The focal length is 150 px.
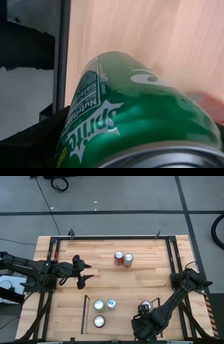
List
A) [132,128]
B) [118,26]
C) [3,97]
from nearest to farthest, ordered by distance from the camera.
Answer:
[132,128] → [118,26] → [3,97]

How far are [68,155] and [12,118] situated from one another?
117.7 centimetres

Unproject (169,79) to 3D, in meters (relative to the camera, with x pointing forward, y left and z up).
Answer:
(0.181, -0.068, 0.005)

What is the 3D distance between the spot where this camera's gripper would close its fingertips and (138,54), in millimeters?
89

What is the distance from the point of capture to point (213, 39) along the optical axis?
0.170 meters

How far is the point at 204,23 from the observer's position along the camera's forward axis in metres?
0.167

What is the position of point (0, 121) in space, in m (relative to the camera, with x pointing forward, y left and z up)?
(1.018, 0.767, -0.262)

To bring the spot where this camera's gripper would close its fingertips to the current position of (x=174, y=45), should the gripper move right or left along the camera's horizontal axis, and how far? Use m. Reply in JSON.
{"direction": "right", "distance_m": 0.062}

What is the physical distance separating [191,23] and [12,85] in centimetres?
108.2

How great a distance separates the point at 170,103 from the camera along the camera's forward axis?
57 millimetres

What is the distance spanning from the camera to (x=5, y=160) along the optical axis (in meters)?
0.044

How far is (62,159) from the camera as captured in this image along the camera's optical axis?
57 mm

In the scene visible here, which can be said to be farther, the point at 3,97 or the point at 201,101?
the point at 3,97

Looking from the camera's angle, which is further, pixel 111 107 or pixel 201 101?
pixel 201 101

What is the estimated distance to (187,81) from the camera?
0.590 feet

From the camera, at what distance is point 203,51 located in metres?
0.173

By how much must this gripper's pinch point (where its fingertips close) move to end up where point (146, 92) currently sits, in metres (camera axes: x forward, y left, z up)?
(-0.048, -0.005, 0.016)

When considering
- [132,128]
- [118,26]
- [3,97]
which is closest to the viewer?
[132,128]

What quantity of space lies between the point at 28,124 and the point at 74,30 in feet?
3.417

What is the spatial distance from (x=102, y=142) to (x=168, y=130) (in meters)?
0.022

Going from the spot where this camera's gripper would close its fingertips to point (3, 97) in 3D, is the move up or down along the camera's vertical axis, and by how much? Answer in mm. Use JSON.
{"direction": "down", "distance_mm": 69}

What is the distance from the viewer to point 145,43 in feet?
0.571

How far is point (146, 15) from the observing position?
0.552 feet

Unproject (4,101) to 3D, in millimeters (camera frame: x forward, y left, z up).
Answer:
(987, 720, -117)

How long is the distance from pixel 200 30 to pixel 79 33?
13.6cm

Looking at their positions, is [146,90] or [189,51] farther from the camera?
[189,51]

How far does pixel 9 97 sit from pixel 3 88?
0.073m
